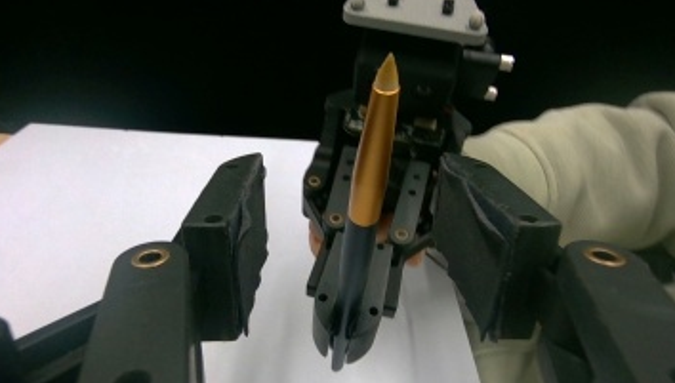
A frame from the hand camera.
I need to know if the surface at <578, 347> is closer than 2in to the camera.
A. No B. Yes
-> A.
Which of the surface at <208, 107> and the pen at <374, 147> is at the front, depth-wise?
A. the pen at <374, 147> B. the surface at <208, 107>
-> A.
What's the distance to the surface at <27, 16> from the camera position?
A. 37.6in B. 17.5in
-> A.
What's the range from the camera to the surface at <73, 75>?
A. 22.2in B. 40.1in
-> B.
Out of the surface at <12, 155> and the surface at <536, 244>, which one is the farther away?
A. the surface at <536, 244> B. the surface at <12, 155>
-> B.
The surface at <193, 103> — depth?
A. 190.9in B. 18.5in C. 40.2in D. 87.7in
-> C.
